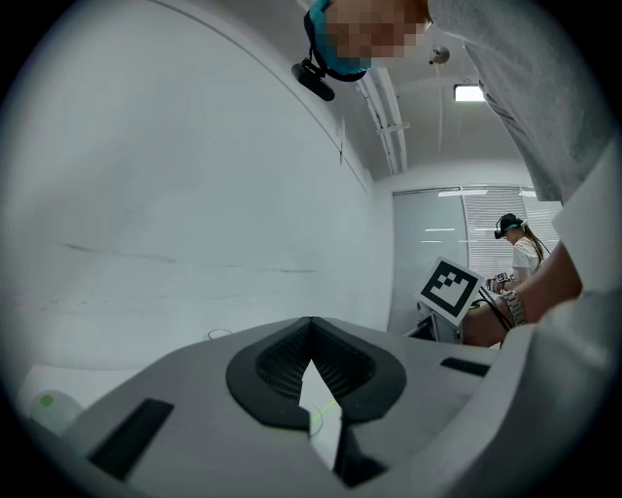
Report the depth value at the spot at pixel column 415, row 276. about 1.779 meters
Tell me the distance between the spot at pixel column 189, row 156 and the spot at pixel column 415, row 276. about 2.434 meters
How much distance separates the camera from the spot at pixel column 416, row 236? about 1.803 meters
Judge whether the spot at pixel column 324, row 282 lies more than 0.5 meters away from the camera. Yes or no? yes
How much distance separates the camera from the spot at pixel column 331, row 280? about 1.031 meters
Which of these is closer to the viewer: the spot at pixel column 240, row 184 or the spot at pixel column 189, row 156? the spot at pixel column 189, row 156
Depth reading at the spot at pixel column 370, row 184? about 2.038 meters
